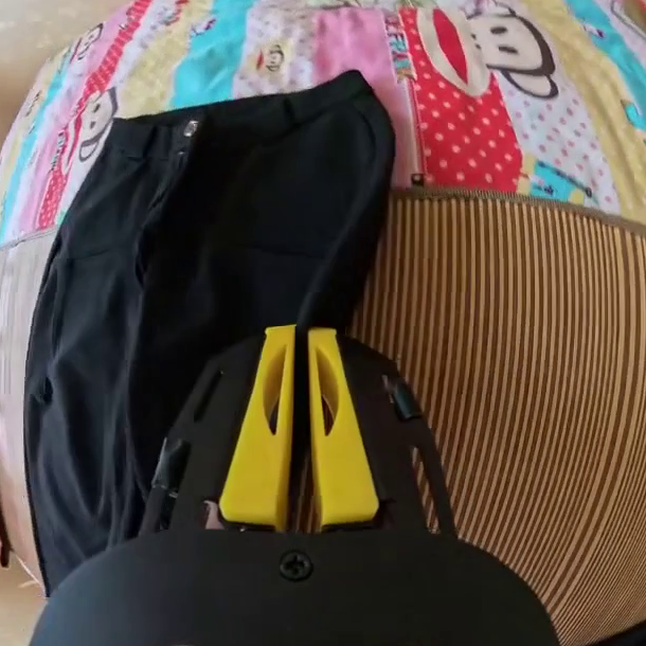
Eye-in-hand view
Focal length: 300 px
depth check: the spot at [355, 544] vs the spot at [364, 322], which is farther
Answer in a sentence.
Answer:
My answer is the spot at [364, 322].
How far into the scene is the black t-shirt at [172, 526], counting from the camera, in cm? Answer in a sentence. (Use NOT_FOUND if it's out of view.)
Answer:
NOT_FOUND
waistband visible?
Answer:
Yes.
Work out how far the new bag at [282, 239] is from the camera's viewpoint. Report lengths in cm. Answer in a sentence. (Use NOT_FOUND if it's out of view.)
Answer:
NOT_FOUND
